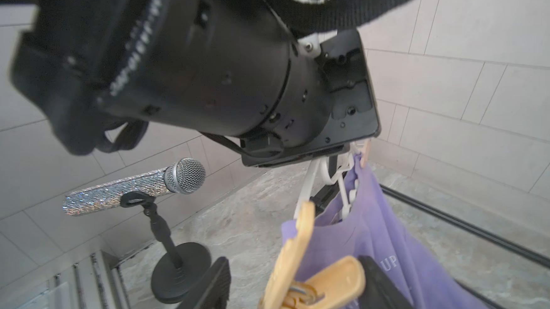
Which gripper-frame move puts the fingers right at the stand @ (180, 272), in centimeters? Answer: Move 23.1 centimetres left, 32.2 centimetres down and 21.2 centimetres forward.
